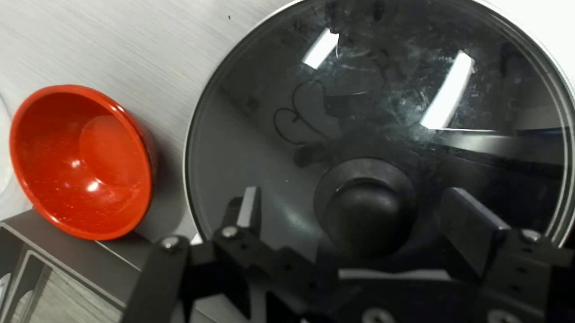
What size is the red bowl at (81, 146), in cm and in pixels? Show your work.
True size ≈ 15.9 cm
Opposite edges: (23, 102), (140, 220)
Size in pixels = √((140 − 23)² + (220 − 102)²) = 166 px
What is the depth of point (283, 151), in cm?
20.5
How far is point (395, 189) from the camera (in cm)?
17.4
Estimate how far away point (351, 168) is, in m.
0.185
